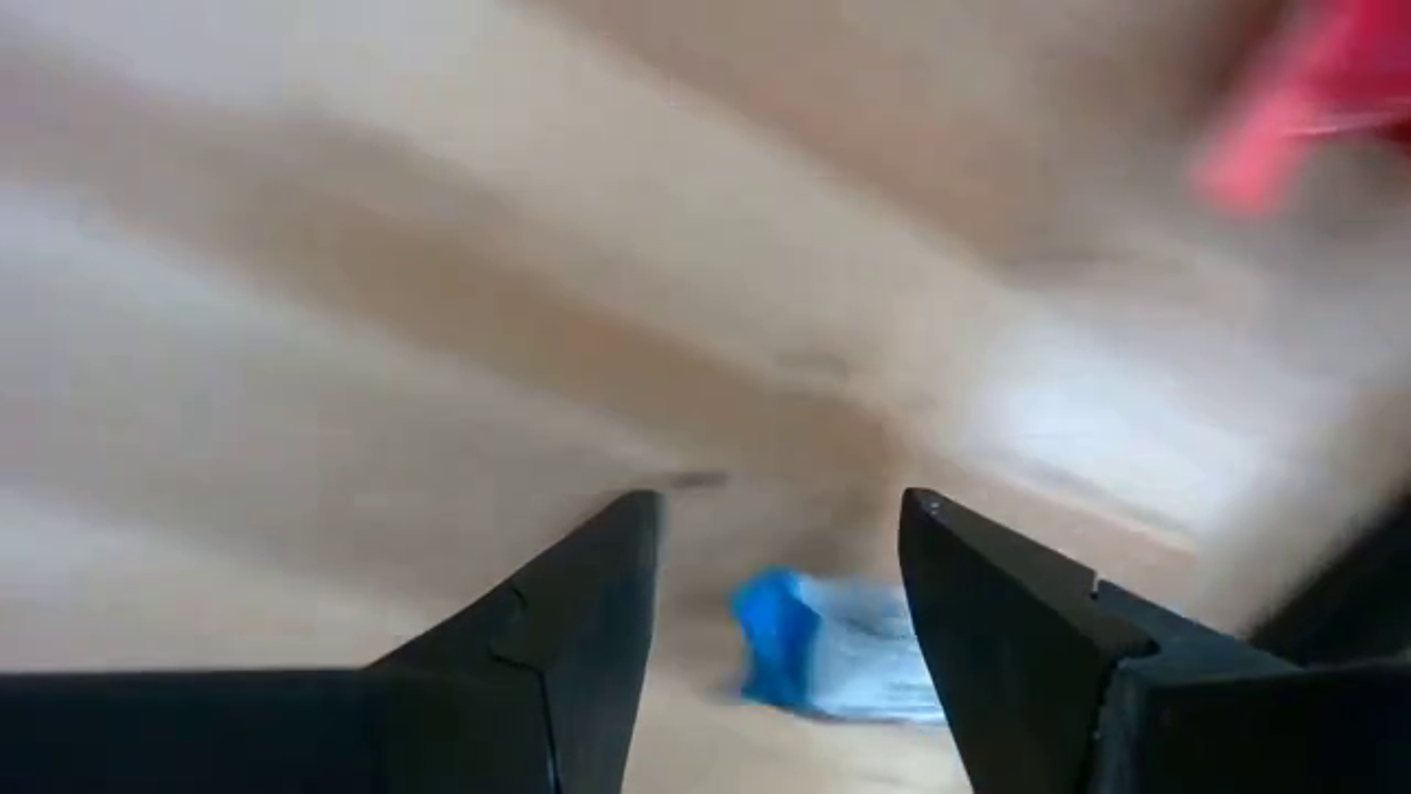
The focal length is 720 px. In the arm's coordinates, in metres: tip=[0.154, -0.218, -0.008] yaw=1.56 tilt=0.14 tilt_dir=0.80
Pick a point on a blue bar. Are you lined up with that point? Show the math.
Blue bar: at (827, 647)
Where the gripper would land: (785, 508)
Gap right in the image ≈ 0.009 m
Gap up in the image ≈ -0.031 m
Image right, in the arm's axes = (cos(yaw), sin(yaw)) = (cos(1.56), sin(1.56)) = (0.011, 1.000)
Image up, in the arm's axes = (-sin(yaw), cos(yaw)) = (-1.000, 0.011)
Move = gap right × image right + gap up × image up = 0.009 × (0.011, 1.000) + (-0.031) × (-1.000, 0.011) = (0.031, 0.009) m
New position = tip + move = (0.154, -0.218) + (0.031, 0.009) = (0.185, -0.209) m
Length of the move = √(0.031² + 0.009²) = 0.032 m
Lined up (within 0.02 m)? 0.032 ≥ 0.02, so no
